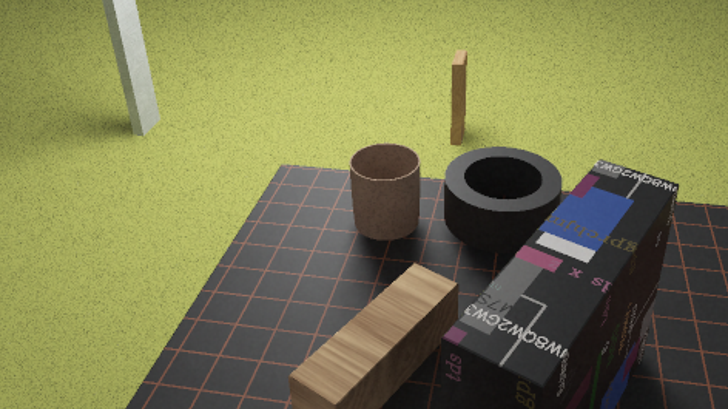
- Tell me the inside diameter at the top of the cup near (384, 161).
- About 6 centimeters
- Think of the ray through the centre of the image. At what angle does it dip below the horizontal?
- About 35 deg
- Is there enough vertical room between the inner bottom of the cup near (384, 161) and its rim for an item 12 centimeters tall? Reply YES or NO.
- NO
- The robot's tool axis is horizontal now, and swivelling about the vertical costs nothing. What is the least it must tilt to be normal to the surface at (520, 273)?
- About 90 deg
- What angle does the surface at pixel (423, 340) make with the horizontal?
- About 90 deg
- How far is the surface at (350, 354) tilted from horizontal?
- About 0 deg
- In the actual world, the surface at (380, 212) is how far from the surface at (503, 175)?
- About 15 centimeters
